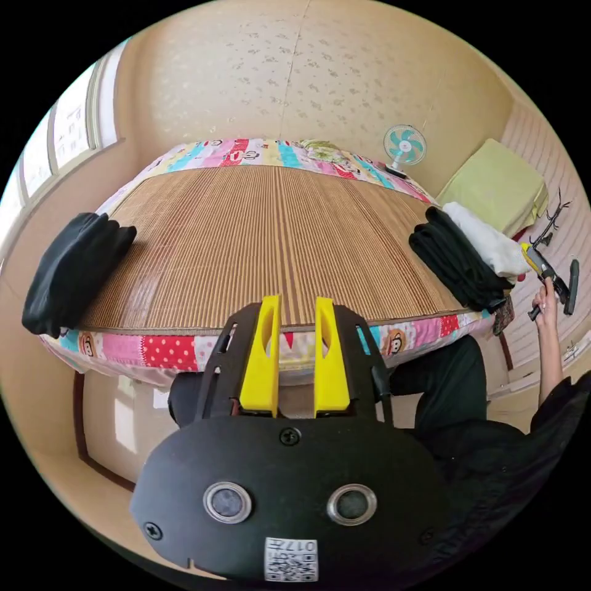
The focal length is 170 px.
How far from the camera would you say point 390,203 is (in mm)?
690

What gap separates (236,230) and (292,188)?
1.090ft

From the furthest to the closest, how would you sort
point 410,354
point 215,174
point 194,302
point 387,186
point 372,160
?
point 372,160
point 387,186
point 215,174
point 410,354
point 194,302

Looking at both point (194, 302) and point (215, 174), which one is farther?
point (215, 174)

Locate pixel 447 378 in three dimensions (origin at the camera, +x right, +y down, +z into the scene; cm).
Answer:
(42.2, 21.3, 35.5)

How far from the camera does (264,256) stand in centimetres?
37.1

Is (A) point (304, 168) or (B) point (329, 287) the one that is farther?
(A) point (304, 168)

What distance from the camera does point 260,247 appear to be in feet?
1.25

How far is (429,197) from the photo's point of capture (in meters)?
0.96

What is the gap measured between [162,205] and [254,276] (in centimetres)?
47.7

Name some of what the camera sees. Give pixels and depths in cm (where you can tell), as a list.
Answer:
- folded black garment (74, 271)
- bamboo mat (271, 240): 40.3 cm
- patchwork quilt (167, 351): 23.7 cm

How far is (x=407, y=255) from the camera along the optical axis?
1.585 feet

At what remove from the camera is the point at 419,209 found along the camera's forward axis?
0.75 m

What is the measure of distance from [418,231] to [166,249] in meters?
0.74

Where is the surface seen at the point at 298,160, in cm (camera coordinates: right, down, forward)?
(0.6, -81.8, 80.7)

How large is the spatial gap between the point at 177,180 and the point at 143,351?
28.70 inches

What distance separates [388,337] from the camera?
329mm

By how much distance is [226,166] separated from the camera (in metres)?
0.64
